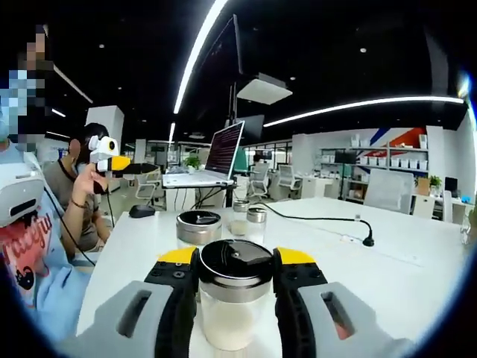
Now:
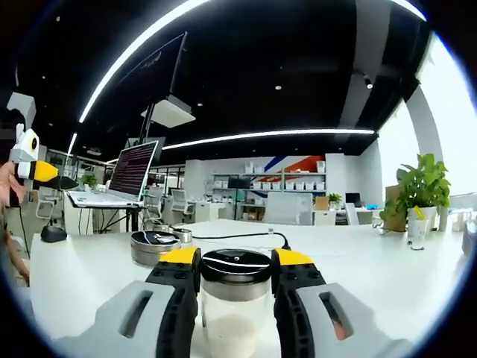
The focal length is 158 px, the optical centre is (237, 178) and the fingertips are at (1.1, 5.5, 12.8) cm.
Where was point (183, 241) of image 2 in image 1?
[256, 221]
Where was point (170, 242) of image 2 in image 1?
[208, 222]
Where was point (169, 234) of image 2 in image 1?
[215, 215]
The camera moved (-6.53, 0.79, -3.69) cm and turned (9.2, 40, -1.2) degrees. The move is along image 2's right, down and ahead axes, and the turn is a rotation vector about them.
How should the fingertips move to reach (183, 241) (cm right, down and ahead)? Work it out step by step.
In image 1: (256, 221)
Lens distortion: too large to triangulate
Depth by eye ≈ 30.1 cm
Right of the camera ≈ -11.3 cm
Down from the camera ≈ 13.3 cm
From the fingertips = (right, down, depth) - fingertips = (-11.3, 13.3, 30.1) - (1.1, 5.5, 12.8) = (-12.4, 7.8, 17.3) cm
Is that point where the fingertips would close? no
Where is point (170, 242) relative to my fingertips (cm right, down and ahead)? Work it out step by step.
In image 1: (208, 222)
Lens distortion: significant, but it mostly cancels in the depth
Without the rotation = (208, 222) rotated by (-9.2, -40, 1.2) degrees = (32, 285)
Disparity in x = 32 - 170 = -138 px
Pixels from centre = 32 - 237 = -205 px
Depth = (focal length * move right - pixels from centre * move ahead) / disparity = (158 * (-6.53) - (-205) * (-3.69)) / (-138) = (-1031.74 - 756.45) / (-138) = -1788.19 / (-138) = 13.0 cm
Right of the camera ≈ -6.3 cm
Down from the camera ≈ 6.0 cm
From the fingertips = (right, down, depth) - fingertips = (-6.3, 6.0, 13.0) - (1.1, 5.5, 12.8) = (-7.4, 0.5, 0.2) cm
Is that point where the fingertips would close? no
